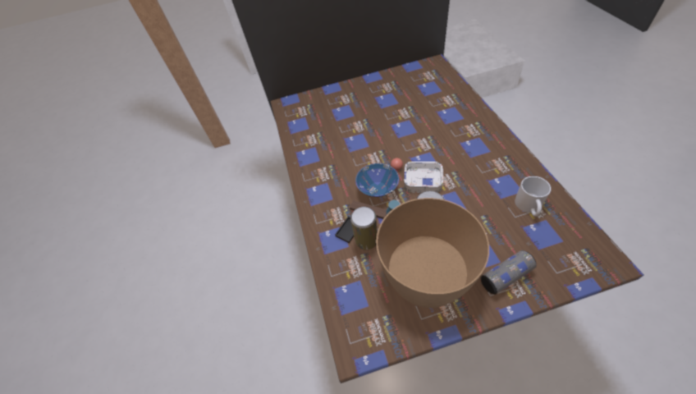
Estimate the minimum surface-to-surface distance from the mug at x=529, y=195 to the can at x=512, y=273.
12 centimeters

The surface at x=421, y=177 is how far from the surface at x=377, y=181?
14 centimeters

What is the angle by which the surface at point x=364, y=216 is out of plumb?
90 deg

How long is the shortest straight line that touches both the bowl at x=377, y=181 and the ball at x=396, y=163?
3 centimeters

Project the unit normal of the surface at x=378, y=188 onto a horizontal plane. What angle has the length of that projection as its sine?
0 deg

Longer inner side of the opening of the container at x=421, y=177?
11 centimeters

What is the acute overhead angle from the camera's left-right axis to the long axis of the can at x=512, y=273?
29 deg

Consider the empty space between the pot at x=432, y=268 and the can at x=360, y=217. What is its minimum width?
3 centimeters

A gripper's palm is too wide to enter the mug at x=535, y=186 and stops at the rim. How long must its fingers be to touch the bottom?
7 centimeters

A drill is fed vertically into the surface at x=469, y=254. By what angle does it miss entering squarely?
77 deg

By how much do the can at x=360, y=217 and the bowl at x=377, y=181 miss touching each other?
9 centimeters

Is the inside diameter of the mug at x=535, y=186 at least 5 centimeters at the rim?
yes

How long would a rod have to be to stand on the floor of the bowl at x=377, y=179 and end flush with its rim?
5 centimeters

